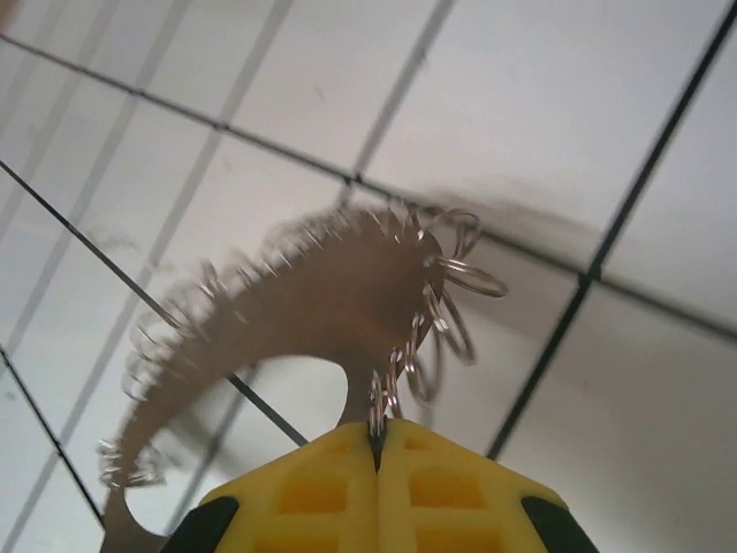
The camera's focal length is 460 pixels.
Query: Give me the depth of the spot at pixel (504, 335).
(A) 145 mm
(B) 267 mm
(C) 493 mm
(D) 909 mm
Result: (A)
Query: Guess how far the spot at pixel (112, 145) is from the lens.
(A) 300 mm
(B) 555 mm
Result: (A)
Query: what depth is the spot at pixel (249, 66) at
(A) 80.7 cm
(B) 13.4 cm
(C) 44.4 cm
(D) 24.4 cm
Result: (D)
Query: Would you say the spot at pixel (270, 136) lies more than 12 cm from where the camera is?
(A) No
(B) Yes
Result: (B)
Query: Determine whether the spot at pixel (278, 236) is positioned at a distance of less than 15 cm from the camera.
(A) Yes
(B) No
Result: (B)
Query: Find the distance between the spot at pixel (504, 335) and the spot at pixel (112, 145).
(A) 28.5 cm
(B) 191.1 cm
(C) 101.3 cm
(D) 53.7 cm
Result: (A)
